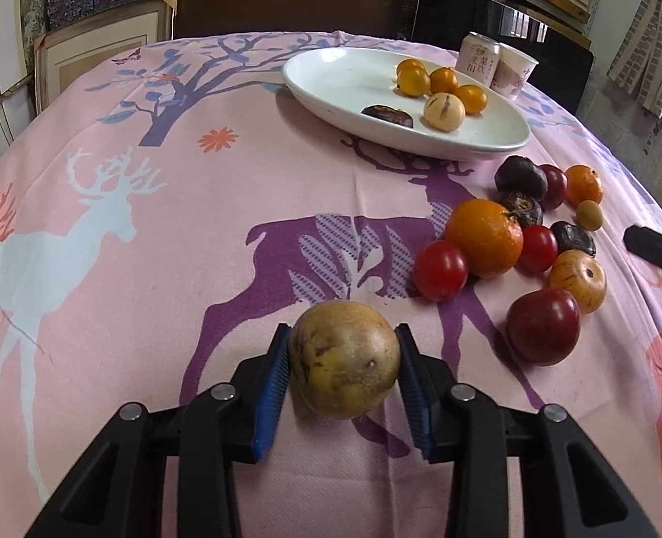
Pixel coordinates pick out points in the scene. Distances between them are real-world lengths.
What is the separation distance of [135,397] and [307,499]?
0.081m

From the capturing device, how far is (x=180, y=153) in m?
0.210

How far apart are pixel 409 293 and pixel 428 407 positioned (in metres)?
0.089

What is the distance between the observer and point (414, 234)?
18.5 cm

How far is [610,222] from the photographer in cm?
23.0

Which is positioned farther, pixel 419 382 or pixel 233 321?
pixel 233 321

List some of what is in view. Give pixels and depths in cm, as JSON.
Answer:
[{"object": "round yellow-brown speckled fruit", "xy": [345, 366], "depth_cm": 9.0}, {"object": "white oval plate", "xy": [325, 87], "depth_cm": 29.1}]

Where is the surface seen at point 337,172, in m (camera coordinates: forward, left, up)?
(0.211, -0.004, 0.066)

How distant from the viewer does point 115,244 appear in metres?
0.152

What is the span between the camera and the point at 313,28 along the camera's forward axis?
887 millimetres

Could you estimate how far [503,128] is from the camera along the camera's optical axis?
27.7 cm

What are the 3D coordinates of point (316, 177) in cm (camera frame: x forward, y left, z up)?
(20.5, 1.0, 6.1)

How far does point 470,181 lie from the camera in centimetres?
22.7

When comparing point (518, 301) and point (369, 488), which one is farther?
point (518, 301)

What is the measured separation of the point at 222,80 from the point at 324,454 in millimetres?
361

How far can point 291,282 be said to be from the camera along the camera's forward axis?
15.4cm

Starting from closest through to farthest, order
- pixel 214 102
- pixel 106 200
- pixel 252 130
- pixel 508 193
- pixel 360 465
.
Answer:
1. pixel 360 465
2. pixel 106 200
3. pixel 508 193
4. pixel 252 130
5. pixel 214 102
